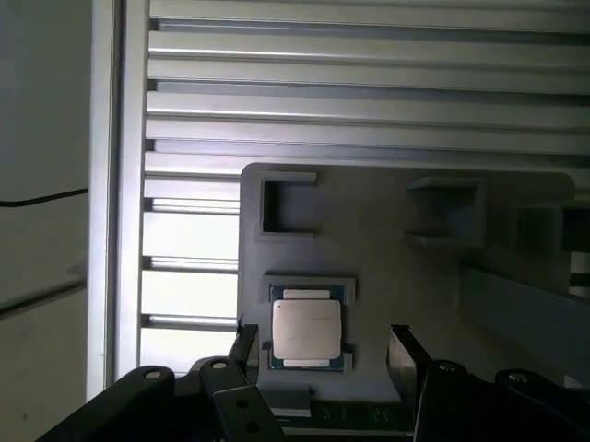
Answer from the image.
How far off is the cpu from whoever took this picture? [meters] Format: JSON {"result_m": 0.224}
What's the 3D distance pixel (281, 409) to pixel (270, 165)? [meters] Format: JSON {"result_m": 0.152}
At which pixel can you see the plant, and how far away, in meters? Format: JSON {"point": null, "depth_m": null}
